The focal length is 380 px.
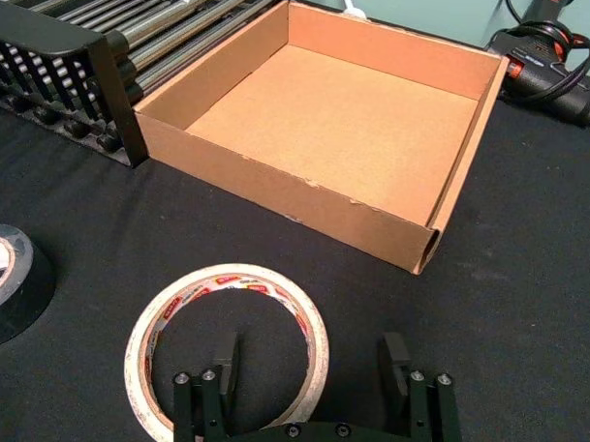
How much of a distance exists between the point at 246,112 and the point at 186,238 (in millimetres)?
126

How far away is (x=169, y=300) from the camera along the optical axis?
191 millimetres

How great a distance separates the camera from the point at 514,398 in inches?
6.68

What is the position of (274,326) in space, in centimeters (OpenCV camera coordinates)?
(-1.0, 5.3, 19.1)

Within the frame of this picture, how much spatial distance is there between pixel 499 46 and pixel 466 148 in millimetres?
140

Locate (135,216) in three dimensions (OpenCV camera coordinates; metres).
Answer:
(-0.099, -0.003, 0.235)

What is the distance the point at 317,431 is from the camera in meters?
0.114

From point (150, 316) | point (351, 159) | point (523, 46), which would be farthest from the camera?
point (523, 46)

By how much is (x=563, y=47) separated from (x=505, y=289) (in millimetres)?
219

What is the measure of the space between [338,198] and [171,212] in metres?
0.106

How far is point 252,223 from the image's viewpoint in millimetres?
233

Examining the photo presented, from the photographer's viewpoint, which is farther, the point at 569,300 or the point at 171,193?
the point at 171,193

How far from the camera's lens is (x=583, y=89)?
0.960 ft

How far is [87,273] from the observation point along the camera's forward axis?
208mm

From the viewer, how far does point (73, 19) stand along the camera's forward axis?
37.8 centimetres

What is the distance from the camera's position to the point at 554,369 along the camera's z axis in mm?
178

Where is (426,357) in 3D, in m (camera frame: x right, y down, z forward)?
(0.064, 0.066, 0.182)

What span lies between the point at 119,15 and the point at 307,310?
368mm

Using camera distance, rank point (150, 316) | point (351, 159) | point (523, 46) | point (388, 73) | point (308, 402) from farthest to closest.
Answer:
point (388, 73) > point (523, 46) > point (351, 159) > point (150, 316) > point (308, 402)

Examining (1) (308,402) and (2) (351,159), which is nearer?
(1) (308,402)

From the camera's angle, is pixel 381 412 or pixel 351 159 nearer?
pixel 381 412

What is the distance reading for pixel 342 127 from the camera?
0.294 metres

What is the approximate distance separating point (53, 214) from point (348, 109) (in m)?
0.223
